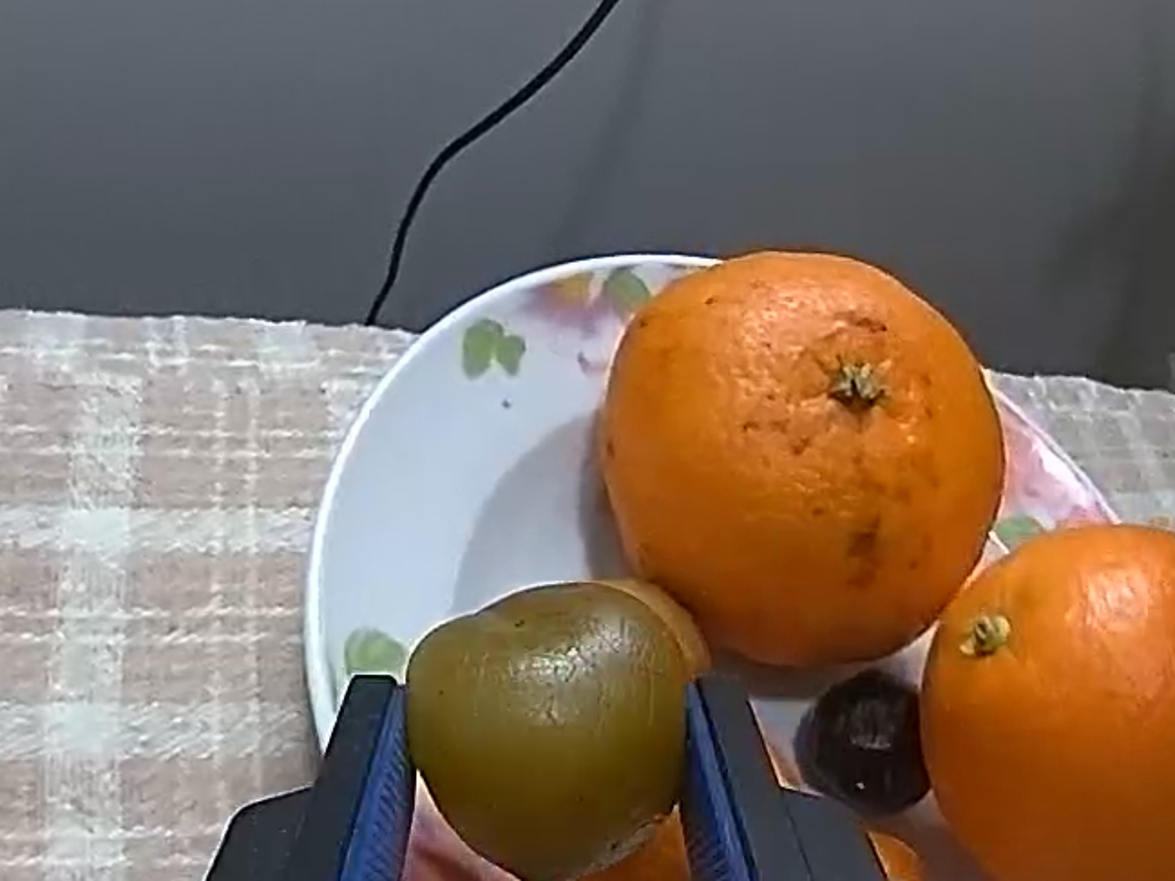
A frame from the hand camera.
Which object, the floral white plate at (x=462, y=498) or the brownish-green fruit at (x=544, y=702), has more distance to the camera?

It's the floral white plate.

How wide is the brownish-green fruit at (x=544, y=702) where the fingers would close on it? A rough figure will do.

roughly 3cm

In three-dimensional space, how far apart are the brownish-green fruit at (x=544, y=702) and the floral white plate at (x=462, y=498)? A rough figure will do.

Around 8cm, point to point.

